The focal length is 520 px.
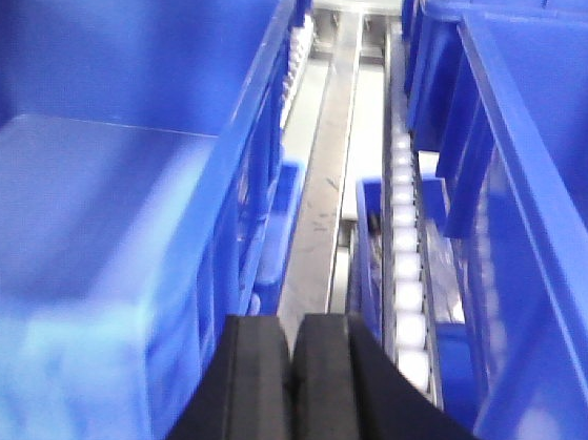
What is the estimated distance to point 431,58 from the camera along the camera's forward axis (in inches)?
20.63

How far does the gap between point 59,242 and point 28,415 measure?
10.97 inches

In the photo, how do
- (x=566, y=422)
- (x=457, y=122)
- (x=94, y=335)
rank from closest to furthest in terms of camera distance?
(x=94, y=335) → (x=566, y=422) → (x=457, y=122)

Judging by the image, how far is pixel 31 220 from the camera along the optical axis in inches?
18.06

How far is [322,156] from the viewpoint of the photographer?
58.0cm

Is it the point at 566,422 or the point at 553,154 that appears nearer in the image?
the point at 566,422

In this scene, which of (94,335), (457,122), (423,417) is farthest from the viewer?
(457,122)

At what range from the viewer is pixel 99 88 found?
562mm

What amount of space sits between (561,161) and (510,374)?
0.331 meters

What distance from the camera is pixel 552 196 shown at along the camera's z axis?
25.1 cm

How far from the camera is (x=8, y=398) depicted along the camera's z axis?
18.1cm

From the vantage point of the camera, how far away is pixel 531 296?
0.246 meters

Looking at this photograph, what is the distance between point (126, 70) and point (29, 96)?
118 millimetres

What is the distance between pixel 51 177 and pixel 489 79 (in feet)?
1.312

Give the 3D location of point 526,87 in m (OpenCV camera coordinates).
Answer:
(0.222, -0.127, 0.503)

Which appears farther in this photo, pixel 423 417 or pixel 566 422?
pixel 566 422

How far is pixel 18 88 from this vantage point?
0.568m

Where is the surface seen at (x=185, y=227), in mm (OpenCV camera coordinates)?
(-44, 3, 213)

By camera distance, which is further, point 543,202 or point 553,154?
point 553,154

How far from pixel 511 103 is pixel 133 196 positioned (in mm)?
333

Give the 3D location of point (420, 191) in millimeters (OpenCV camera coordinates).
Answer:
(136, -31, 563)

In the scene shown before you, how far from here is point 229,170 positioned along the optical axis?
10.11 inches
